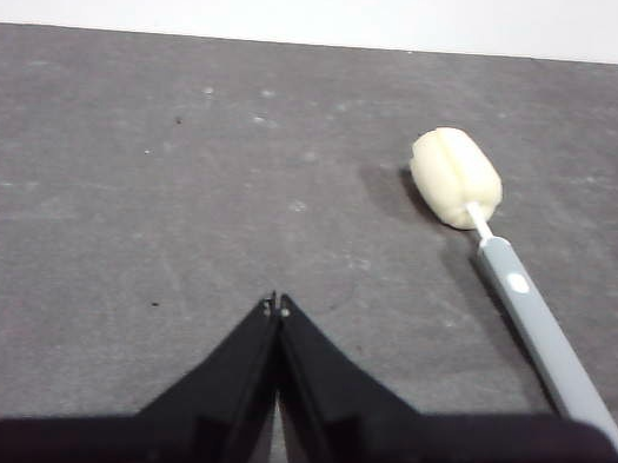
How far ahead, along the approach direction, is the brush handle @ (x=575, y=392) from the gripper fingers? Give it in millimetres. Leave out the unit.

97

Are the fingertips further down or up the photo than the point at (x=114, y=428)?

up

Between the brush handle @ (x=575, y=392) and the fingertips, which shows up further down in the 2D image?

the brush handle @ (x=575, y=392)

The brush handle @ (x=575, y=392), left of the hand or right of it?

right

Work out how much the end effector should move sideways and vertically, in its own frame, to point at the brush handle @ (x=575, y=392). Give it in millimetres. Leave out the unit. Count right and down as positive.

(145, 105)

